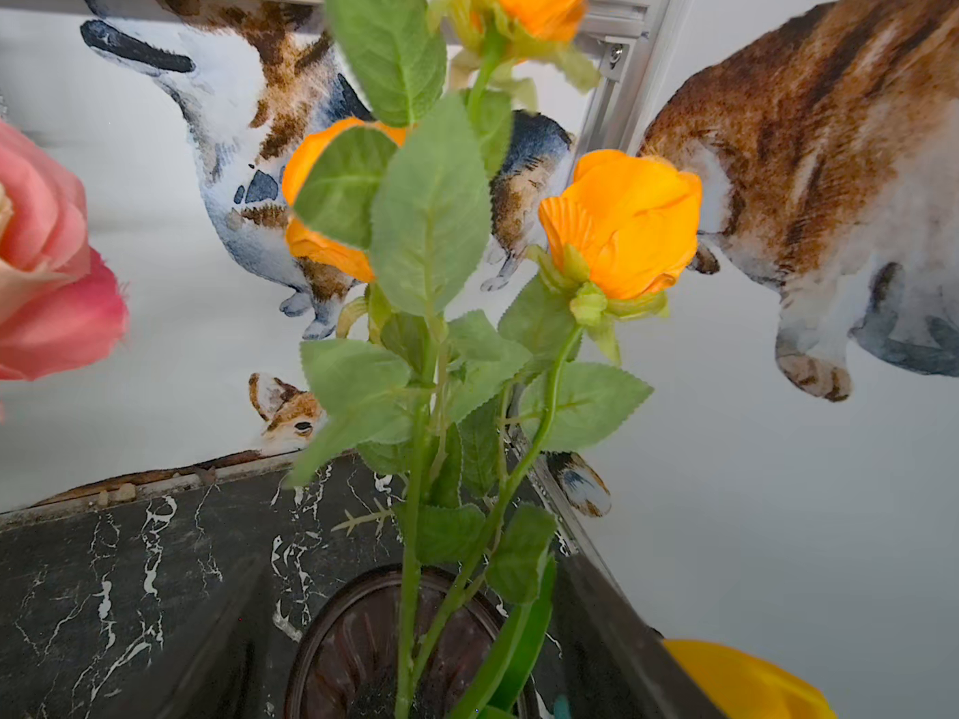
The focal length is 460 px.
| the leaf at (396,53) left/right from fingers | Left 0.4 inches. |
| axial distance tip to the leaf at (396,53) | 2.4 inches. |
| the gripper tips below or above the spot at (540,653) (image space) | Above. |
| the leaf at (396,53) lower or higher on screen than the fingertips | Higher. |
